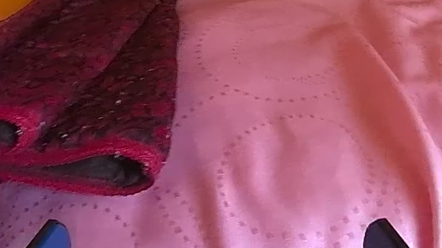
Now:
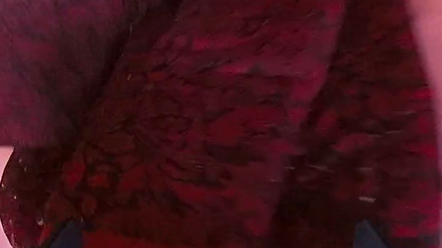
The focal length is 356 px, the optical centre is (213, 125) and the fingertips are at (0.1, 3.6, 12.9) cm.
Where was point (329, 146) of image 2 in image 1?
[106, 89]
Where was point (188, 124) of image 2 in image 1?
[26, 70]
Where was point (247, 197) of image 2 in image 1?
[49, 91]
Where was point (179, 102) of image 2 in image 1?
[23, 63]
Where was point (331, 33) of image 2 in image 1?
[121, 39]
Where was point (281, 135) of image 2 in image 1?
[75, 75]
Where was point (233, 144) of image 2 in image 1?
[47, 76]
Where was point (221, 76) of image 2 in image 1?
[50, 56]
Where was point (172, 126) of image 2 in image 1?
[14, 72]
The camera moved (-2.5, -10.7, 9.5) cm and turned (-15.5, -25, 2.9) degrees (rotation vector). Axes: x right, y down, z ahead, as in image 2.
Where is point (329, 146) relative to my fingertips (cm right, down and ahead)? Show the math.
In image 1: (106, 89)
Lens distortion: small
Without the rotation = (106, 89) rotated by (15.5, 25, -2.9) degrees = (260, -10)
Parallax in y = -10 - 146 = -156 px
Pixels from centre = -10 - 125 = -135 px
Depth = (focal length · move down - pixels from centre · move ahead) / parallax = (356 · (-10.7) - (-135) · 9.5) / (-156) = (-3809.2 - (-1282.5)) / (-156) = -2526.7 / (-156) = 16.2 cm
Right of the camera = (x - centre x) · depth / focal length = (329 - 213) · 16.2 / 356 = 5.3 cm
Down from the camera = (y - centre y) · depth / focal length = (146 - 125) · 16.2 / 356 = 1.0 cm
Offset = (right, down, depth) - fingertips = (5.3, 1.0, 16.2) - (0.1, 3.6, 12.9) = (5.2, -2.6, 3.3) cm
Would closing now pinch that exact spot? no
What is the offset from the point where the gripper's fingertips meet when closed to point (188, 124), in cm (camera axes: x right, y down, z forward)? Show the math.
In image 1: (26, 70)
Lens distortion: large, but it has little effect on this depth
Without the rotation = (26, 70) rotated by (15.5, 25, -2.9) degrees = (185, -18)
Parallax in y = -18 - 124 = -142 px
Pixels from centre = -18 - 125 = -143 px
Depth = (focal length · move down - pixels from centre · move ahead) / parallax = (356 · (-10.7) - (-143) · 9.5) / (-142) = (-3809.2 - (-1358.5)) / (-142) = -2450.7 / (-142) = 17.3 cm
Right of the camera = (x - centre x) · depth / focal length = (188 - 213) · 17.3 / 356 = -1.2 cm
Down from the camera = (y - centre y) · depth / focal length = (124 - 125) · 17.3 / 356 = 0.0 cm
Offset = (right, down, depth) - fingertips = (-1.2, 0.0, 17.3) - (0.1, 3.6, 12.9) = (-1.3, -3.6, 4.4) cm
Would closing now pinch that exact spot? no
